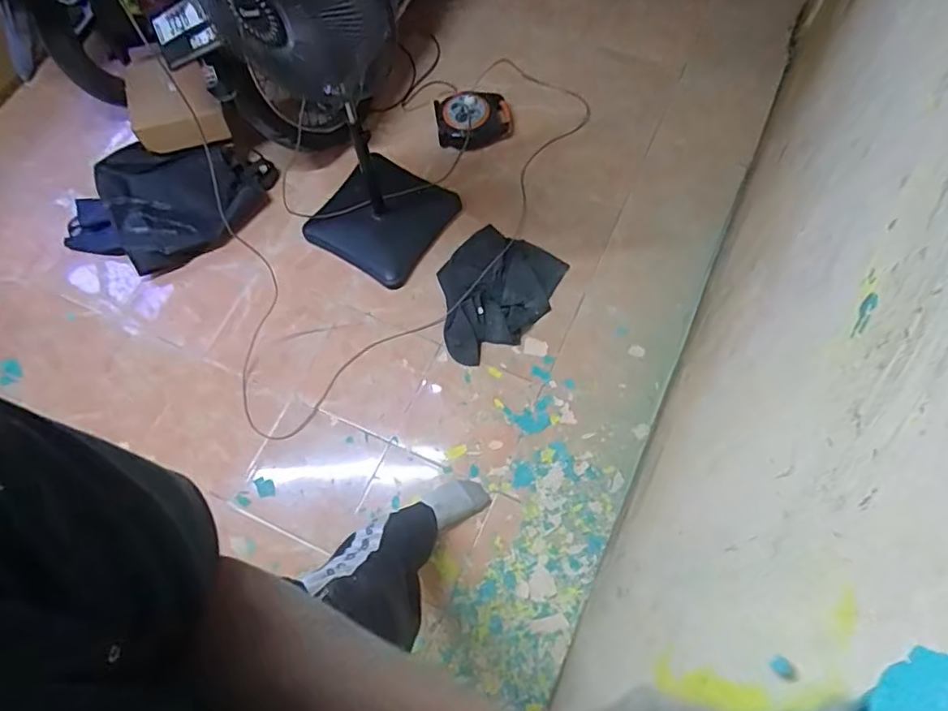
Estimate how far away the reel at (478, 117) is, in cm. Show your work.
Opposite edges: (435, 119), (513, 119)
True size ~ 24.6 cm
Size in pixels = 513 - 435 = 78 px
Focal length ~ 580 px
Distance = focal length * true size / size in pixels = 580 * 24.6 / 78 = 182.9 cm
